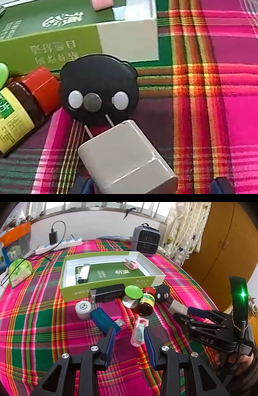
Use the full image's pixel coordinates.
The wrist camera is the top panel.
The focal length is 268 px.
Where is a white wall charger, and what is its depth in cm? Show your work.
Location: (128, 170)
Endpoints: (97, 188), (157, 151)
Span in the image = √((157 − 97)² + (188 − 151)²) = 70 px
Actual span ≈ 3.1 cm
Depth = focal length × actual span / span in the image = 268 × 3.1 / 70 = 11.9 cm
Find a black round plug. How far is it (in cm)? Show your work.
Location: (99, 92)
Endpoints: (60, 92), (138, 87)
Span in the image = √((138 − 60)² + (92 − 87)²) = 78 px
Actual span ≈ 4.6 cm
Depth = focal length × actual span / span in the image = 268 × 4.6 / 78 = 15.8 cm
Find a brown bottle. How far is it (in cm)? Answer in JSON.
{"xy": [15, 112], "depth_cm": 13.2}
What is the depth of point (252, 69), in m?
0.174
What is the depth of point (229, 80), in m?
0.169
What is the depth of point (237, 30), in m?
0.203
